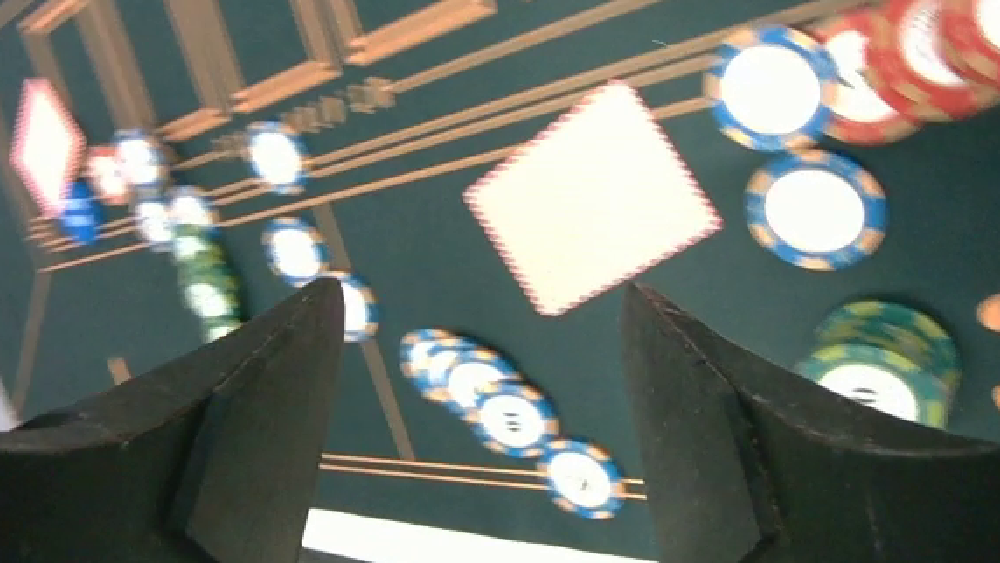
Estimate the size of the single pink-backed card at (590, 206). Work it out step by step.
Physical size ≈ 6.7 cm
Edge pixels: (541, 131), (635, 275)
Size in the image = √((635 - 541)² + (275 - 131)²) = 172 px
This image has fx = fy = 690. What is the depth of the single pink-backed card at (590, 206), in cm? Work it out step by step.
Depth = focal length × physical size / size in the image = 690 × 6.7 / 172 = 26.9 cm
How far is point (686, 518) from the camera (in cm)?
10.1
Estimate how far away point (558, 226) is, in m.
0.280
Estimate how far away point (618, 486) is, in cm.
29.8
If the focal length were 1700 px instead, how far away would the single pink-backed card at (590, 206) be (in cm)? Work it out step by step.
Depth = focal length × physical size / size in the image = 1700 × 6.7 / 172 = 66.2 cm
